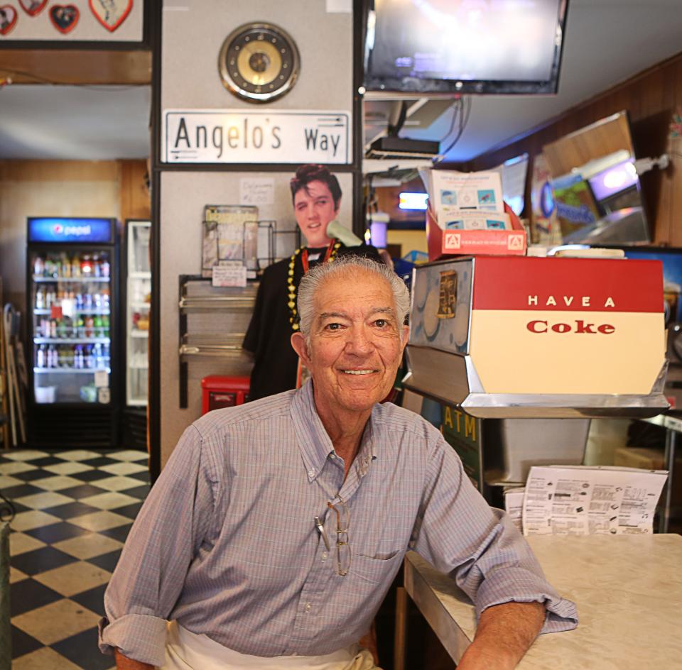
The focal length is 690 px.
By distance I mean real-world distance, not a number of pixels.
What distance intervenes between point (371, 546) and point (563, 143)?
5.36m

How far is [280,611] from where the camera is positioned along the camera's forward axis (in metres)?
1.31

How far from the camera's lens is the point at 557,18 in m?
3.14

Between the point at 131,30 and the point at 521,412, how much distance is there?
2524mm

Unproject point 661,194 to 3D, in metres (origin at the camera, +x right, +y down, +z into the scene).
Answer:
(2.41, -1.06, 5.18)

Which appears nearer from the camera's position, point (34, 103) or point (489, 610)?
point (489, 610)

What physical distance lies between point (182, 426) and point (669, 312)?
9.51ft

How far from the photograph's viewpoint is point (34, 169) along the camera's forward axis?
7648mm

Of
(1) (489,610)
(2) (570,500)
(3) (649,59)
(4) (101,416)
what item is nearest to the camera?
(1) (489,610)

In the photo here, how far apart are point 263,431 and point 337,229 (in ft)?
5.36

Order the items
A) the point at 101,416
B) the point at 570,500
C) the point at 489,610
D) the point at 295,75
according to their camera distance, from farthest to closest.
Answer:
the point at 101,416
the point at 295,75
the point at 570,500
the point at 489,610

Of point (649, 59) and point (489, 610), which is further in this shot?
point (649, 59)

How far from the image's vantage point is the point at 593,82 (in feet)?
18.0

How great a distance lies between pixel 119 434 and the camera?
281 inches

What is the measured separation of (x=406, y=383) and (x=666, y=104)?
13.5ft

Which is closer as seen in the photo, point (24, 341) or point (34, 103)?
point (34, 103)

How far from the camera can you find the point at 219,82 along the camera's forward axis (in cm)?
310

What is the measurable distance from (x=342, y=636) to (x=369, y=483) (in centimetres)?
31

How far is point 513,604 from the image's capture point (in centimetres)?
122

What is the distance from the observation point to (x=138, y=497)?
5.25 metres

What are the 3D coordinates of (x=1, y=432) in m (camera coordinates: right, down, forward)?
(-3.48, 1.00, 7.04)

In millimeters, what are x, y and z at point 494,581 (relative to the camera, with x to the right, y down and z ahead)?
(285, 457, 1272)

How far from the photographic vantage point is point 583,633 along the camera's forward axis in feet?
3.93
